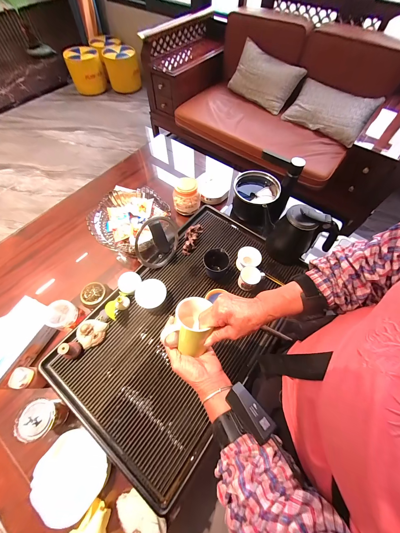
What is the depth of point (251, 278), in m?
0.650
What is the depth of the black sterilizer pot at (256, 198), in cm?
80.2
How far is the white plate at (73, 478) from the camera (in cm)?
48.3
